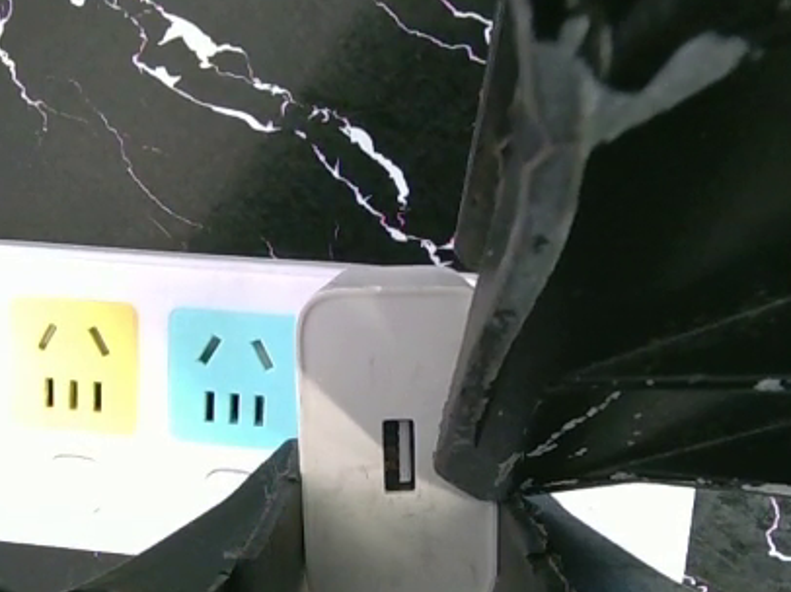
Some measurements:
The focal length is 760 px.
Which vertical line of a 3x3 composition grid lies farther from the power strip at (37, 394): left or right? right
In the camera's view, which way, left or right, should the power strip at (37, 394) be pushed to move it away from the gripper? left
